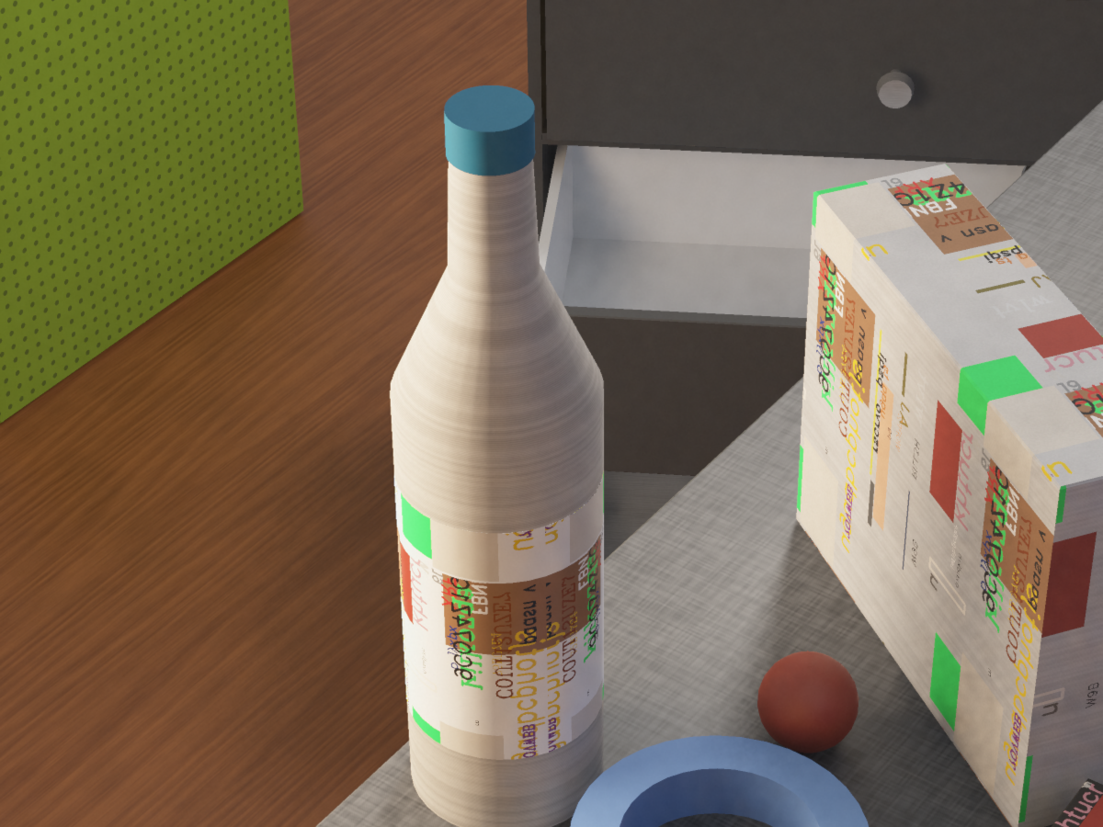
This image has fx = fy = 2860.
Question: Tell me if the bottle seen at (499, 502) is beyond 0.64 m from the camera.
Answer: Yep.

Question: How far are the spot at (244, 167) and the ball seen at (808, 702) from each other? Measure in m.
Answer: 1.828 m.

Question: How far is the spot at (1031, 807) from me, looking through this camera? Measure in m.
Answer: 1.087 m.

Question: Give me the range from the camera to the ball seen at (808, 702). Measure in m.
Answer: 1.106 m.

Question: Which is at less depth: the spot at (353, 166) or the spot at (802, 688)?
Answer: The spot at (802, 688).

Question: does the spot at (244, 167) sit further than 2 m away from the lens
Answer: Yep.

